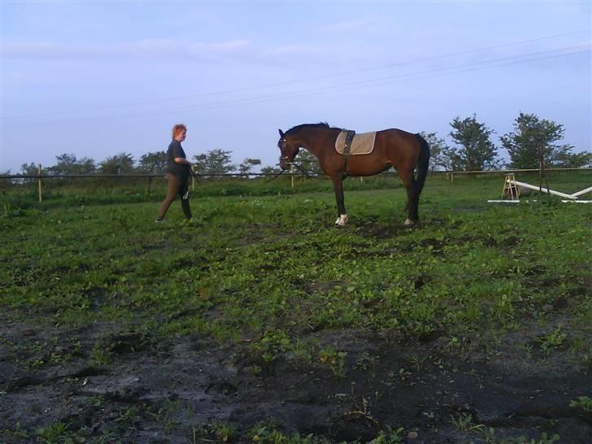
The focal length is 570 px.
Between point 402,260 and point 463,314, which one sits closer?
point 463,314

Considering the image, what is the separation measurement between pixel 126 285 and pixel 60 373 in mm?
2234

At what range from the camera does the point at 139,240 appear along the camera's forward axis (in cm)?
833

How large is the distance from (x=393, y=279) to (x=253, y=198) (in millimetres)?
12180

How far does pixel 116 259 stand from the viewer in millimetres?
7098

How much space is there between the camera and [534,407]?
3020 mm

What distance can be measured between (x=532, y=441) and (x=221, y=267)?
435 cm

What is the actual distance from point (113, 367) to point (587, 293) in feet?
12.5

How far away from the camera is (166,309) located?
197 inches

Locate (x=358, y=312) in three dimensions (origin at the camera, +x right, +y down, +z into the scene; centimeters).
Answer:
(50, 74, 459)

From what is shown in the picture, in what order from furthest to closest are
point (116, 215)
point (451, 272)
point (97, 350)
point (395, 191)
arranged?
point (395, 191) > point (116, 215) > point (451, 272) > point (97, 350)

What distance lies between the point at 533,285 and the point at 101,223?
295 inches

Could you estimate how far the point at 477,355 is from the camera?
12.2 feet

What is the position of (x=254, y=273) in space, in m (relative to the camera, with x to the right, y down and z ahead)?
(-0.44, 0.56, 6.11)

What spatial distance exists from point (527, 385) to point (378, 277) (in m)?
2.35

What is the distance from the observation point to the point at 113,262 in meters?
6.84

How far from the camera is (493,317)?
434 centimetres

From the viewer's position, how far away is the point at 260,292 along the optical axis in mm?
5379

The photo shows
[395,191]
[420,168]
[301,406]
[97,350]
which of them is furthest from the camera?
[395,191]

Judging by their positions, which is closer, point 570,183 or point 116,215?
point 116,215

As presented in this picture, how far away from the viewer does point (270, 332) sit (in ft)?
14.0

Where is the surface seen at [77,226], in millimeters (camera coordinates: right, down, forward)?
(-3799, 78, 9844)

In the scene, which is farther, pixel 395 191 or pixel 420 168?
pixel 395 191
